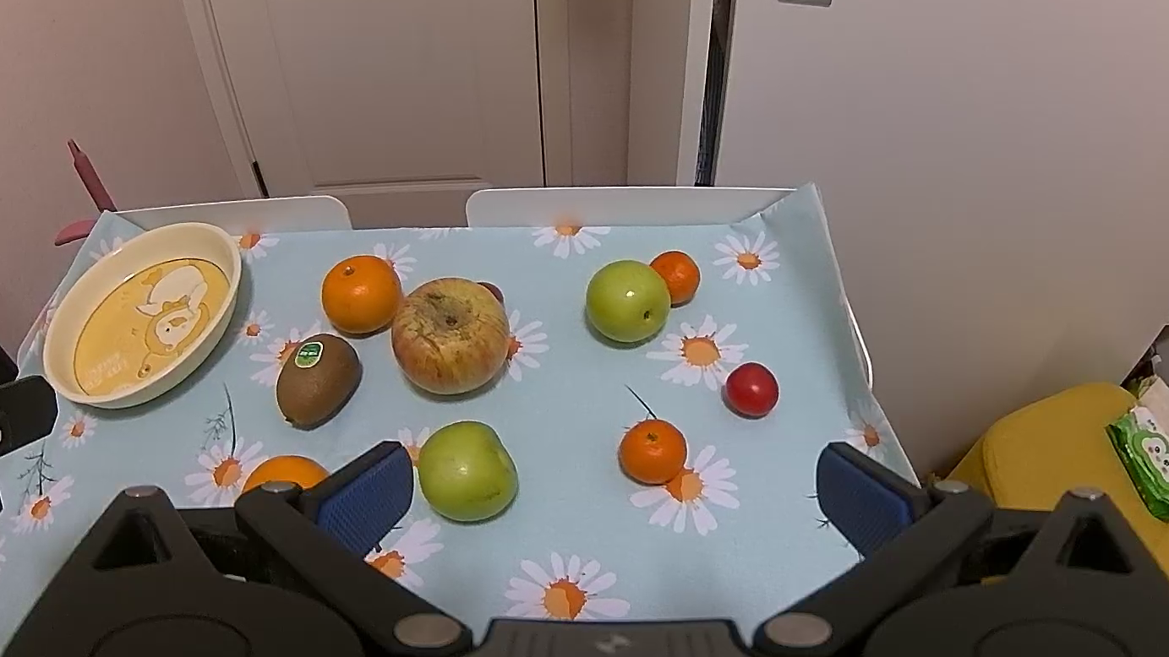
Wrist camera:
1. distance from camera to the big reddish apple?
[A] 77.8cm
[B] 36.3cm
[C] 167.1cm
[D] 16.9cm
[B]
2. Would a 1cm slot accommodate the red tomato widthwise?
[A] Yes
[B] No
[B]
3. How wide is the big reddish apple, for grasping purposes?
[A] 3.5cm
[B] 7.3cm
[C] 5.1cm
[D] 10.5cm
[B]
4. I want to know how far the yellow stool near (1084, 455) is from the table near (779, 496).
[A] 45.0cm
[B] 68.8cm
[C] 105.2cm
[B]
5. I want to know how far the red tomato near (750, 388) is from the kiwi near (317, 379).
[A] 64.1cm
[B] 99.0cm
[C] 41.5cm
[D] 26.8cm
[D]
6. Hey, which is nearer the camera, the yellow stool or the kiwi?
[A] the yellow stool
[B] the kiwi
[B]
